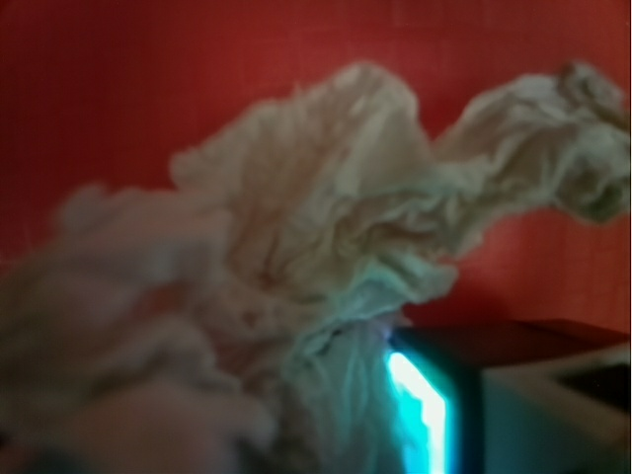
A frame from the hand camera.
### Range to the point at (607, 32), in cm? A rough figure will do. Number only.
5

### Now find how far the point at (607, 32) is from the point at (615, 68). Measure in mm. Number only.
7

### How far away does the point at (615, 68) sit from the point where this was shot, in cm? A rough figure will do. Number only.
5

